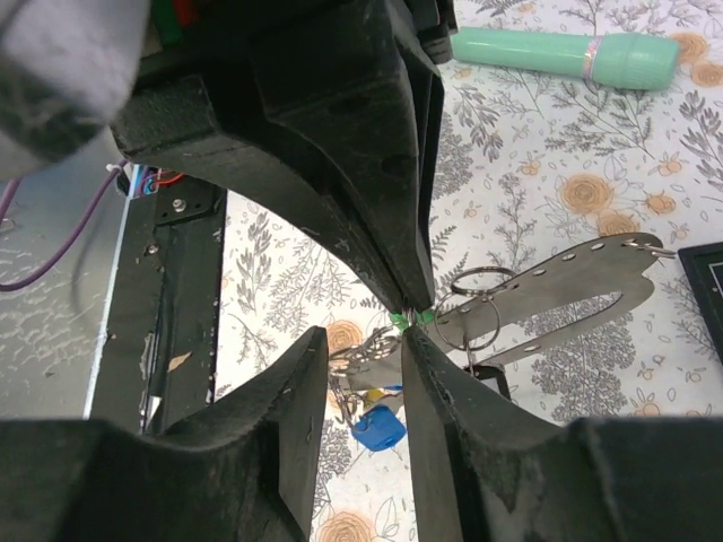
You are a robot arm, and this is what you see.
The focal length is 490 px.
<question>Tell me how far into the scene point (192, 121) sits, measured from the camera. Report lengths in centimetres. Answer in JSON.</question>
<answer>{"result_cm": 8}</answer>
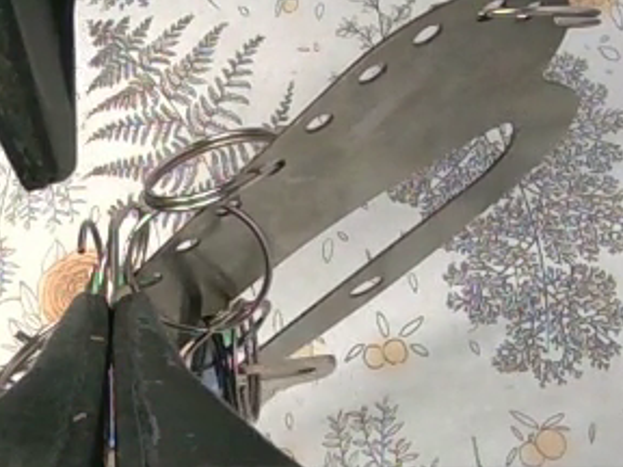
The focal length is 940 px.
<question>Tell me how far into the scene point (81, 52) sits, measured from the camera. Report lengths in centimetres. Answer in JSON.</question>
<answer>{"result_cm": 44}</answer>
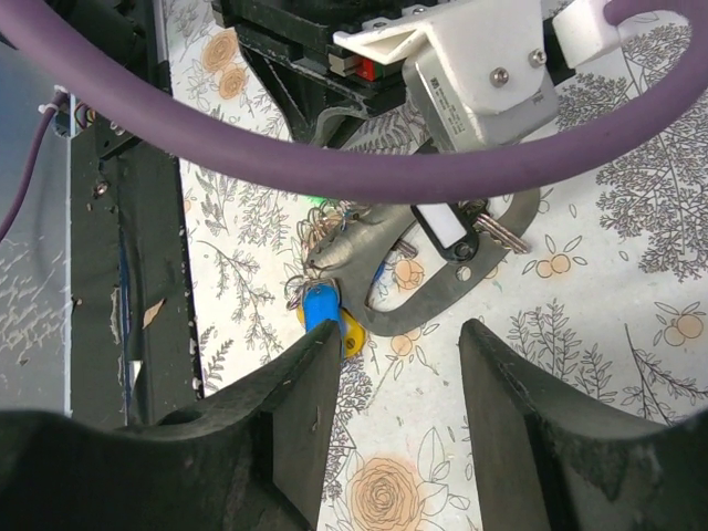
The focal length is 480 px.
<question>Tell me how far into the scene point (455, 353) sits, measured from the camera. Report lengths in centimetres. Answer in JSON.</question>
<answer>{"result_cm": 24}</answer>
